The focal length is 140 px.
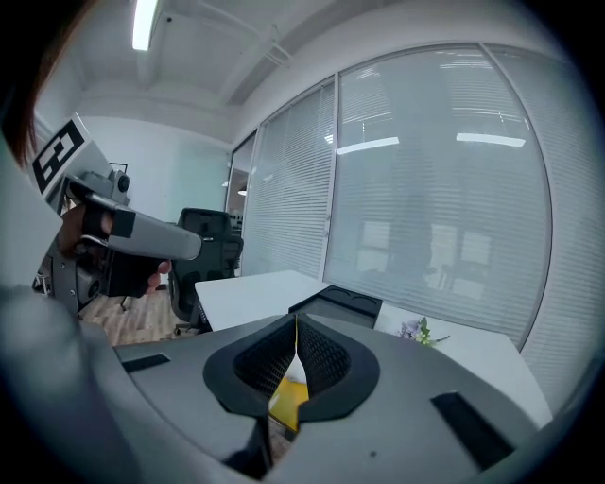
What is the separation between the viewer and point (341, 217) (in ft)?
2.370

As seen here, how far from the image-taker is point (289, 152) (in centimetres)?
101.7

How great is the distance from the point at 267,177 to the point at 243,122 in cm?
143.6

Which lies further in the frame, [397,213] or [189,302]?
[189,302]

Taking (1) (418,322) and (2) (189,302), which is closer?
(1) (418,322)

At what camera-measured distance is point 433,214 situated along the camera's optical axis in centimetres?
43.5

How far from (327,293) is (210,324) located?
36.6cm

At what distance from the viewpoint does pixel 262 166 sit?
50.79 inches

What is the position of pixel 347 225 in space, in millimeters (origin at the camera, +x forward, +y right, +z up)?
(700, 228, 83)

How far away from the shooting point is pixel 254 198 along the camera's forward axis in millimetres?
1349

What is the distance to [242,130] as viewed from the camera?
1.679 m

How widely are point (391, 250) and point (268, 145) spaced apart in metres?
1.399

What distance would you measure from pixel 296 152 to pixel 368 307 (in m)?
1.073

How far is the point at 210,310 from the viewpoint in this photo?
14.78 inches

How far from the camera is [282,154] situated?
3.549ft

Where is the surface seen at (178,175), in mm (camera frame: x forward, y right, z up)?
(1493, -1712, 918)

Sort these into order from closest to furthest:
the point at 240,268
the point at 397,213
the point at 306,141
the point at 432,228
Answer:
the point at 432,228 → the point at 397,213 → the point at 306,141 → the point at 240,268

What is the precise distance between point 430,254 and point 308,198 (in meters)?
0.715

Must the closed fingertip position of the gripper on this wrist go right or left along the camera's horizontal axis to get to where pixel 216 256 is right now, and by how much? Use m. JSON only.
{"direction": "left", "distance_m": 0.541}

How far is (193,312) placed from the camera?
2.502ft

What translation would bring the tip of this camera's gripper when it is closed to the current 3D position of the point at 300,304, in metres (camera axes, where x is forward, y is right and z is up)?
(0.268, 0.001, -0.121)

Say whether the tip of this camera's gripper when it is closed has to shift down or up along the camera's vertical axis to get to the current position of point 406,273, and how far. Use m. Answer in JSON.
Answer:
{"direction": "down", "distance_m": 0.079}

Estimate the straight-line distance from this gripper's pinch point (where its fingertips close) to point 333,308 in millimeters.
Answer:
332

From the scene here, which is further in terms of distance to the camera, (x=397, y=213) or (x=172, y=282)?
(x=172, y=282)

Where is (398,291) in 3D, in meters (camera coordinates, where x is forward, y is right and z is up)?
(0.523, 0.409, -0.213)

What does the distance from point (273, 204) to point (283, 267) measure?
1.685ft

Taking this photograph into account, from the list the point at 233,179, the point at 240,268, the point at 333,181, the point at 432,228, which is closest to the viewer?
the point at 432,228
